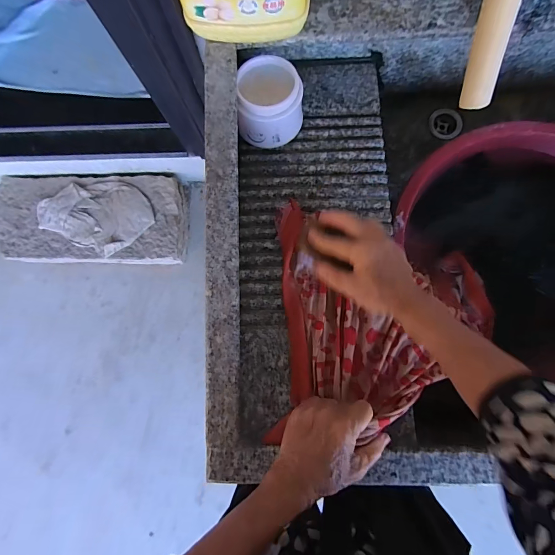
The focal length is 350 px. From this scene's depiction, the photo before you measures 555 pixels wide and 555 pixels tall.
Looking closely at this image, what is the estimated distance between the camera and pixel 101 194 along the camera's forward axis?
1.070 m

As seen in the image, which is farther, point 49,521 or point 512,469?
point 49,521

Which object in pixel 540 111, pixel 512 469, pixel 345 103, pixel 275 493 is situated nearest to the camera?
pixel 512 469

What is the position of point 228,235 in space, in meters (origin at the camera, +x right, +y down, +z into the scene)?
(-0.060, -0.051, 0.413)

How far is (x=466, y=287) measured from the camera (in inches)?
20.85

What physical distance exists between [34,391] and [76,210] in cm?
64.4

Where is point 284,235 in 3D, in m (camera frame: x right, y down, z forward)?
(0.009, -0.056, 0.459)

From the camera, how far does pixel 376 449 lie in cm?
37.6

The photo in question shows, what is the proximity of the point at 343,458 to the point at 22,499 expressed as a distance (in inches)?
54.35

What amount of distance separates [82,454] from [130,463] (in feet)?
0.536

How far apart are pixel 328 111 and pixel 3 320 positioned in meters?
1.291

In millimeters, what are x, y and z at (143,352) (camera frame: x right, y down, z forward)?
(-458, 255, 1179)

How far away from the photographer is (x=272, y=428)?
16.52 inches

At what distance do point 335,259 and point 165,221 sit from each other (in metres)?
0.821

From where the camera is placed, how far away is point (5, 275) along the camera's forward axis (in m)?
1.156

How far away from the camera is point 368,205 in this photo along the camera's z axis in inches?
19.16

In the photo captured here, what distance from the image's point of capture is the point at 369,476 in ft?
1.271

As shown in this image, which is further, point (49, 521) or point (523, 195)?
point (49, 521)

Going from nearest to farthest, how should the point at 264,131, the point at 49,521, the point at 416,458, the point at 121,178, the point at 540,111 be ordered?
the point at 416,458, the point at 264,131, the point at 540,111, the point at 121,178, the point at 49,521

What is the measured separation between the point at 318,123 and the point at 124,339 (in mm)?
991

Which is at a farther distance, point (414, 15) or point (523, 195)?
point (523, 195)

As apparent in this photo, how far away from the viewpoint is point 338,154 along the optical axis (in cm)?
50.5

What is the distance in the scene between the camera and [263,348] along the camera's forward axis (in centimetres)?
44.5
